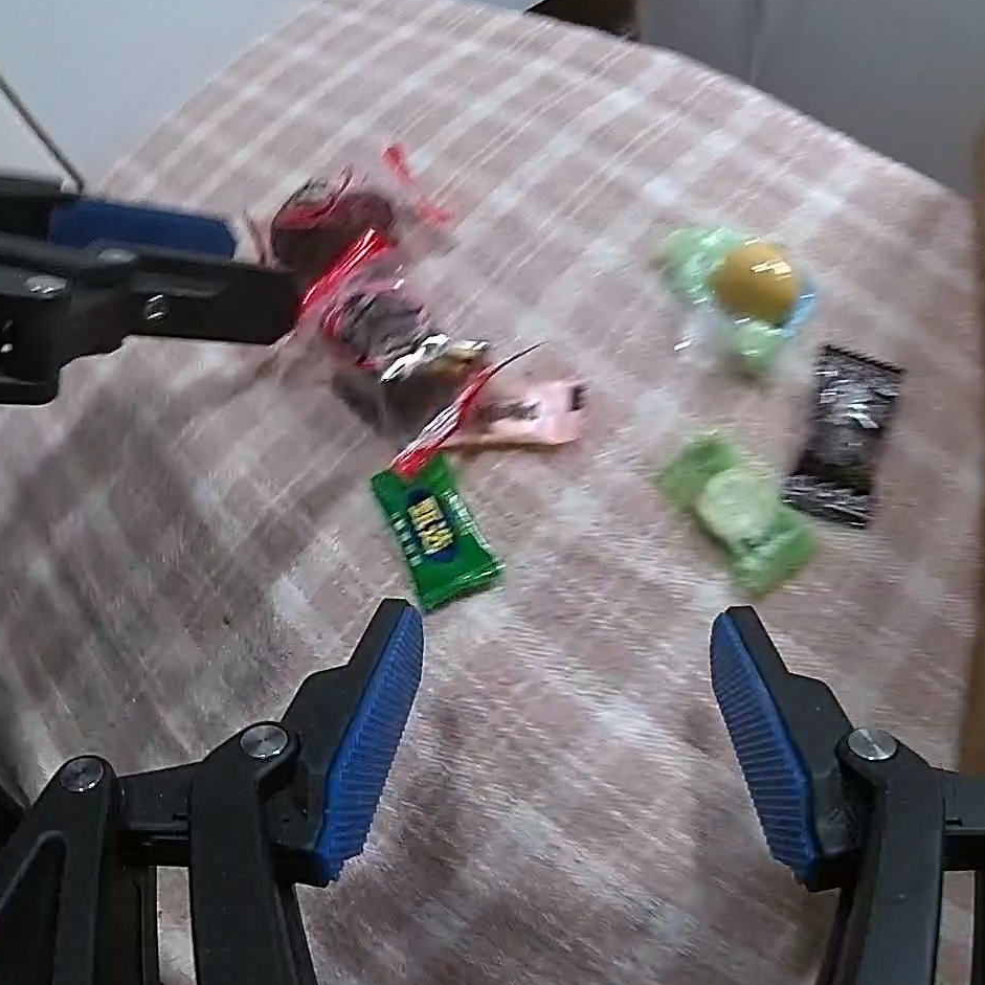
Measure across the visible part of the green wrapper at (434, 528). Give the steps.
True size ≈ 2.2 cm
Edges: (400, 543), (470, 514)
Apparent size = √((470 − 400)² + (543 − 514)²) = 76 px
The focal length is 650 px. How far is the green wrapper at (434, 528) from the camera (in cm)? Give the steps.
Distance = focal length × true size / apparent size = 650 × 2.2 / 76 = 18.8 cm
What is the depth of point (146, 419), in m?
0.210
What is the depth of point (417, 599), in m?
0.176
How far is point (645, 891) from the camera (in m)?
0.139
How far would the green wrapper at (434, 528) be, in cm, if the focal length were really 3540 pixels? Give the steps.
Distance = focal length × true size / apparent size = 3540 × 2.2 / 76 = 102.5 cm
